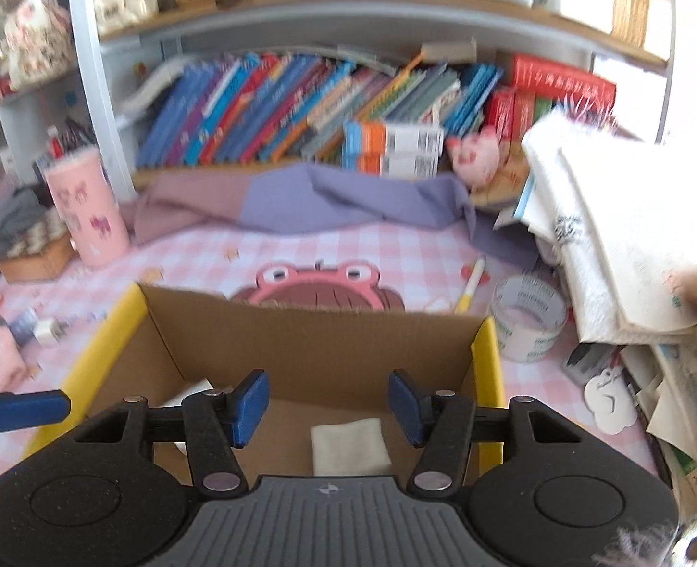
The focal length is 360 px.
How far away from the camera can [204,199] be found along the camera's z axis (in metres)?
0.476

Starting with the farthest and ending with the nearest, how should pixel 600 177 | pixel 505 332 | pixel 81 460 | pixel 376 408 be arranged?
pixel 600 177 → pixel 505 332 → pixel 376 408 → pixel 81 460

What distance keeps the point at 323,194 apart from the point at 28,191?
0.624 meters

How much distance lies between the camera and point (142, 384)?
22.9 cm

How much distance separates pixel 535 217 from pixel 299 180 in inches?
12.03

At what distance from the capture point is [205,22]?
442 mm

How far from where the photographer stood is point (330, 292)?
1.277ft

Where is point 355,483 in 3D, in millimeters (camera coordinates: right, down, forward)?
(2, 34, 54)

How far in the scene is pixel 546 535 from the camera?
1.57 inches

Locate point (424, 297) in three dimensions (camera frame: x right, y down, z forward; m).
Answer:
(0.082, 0.015, 0.385)

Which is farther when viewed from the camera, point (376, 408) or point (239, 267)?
point (239, 267)

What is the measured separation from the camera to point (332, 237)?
47.3 centimetres

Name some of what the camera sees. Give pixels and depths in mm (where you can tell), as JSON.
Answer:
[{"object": "pink cup", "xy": [85, 211], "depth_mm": 375}, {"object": "box", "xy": [315, 336], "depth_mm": 226}, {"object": "clear tape roll", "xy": [528, 325]}, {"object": "purple cloth", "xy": [318, 197], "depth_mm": 480}, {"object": "small white plug", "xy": [48, 332], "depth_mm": 303}, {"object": "yellow-tipped pen", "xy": [471, 284], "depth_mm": 388}]

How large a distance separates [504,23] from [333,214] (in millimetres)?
421

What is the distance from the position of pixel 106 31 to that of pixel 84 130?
38.0 centimetres

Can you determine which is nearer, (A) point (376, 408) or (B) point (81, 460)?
(B) point (81, 460)

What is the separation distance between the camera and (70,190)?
1.146 feet

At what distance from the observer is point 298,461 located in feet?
0.798
